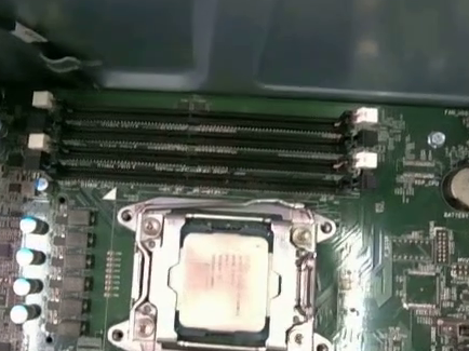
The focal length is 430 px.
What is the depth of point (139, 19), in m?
0.16
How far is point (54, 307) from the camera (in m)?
0.20
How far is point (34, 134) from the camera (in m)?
0.19
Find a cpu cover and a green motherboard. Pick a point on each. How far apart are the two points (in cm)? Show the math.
Cpu cover: pixel (223, 215), depth ≈ 20.0 cm
Green motherboard: pixel (440, 321), depth ≈ 19.6 cm
Difference in the image plane ≈ 11.1 cm
Depth difference = 20.0 - 19.6 = 0.4 cm
Total distance = √(difference in the image plane² + depth difference²) = √(11.1² + 0.4²) = 11.1 cm
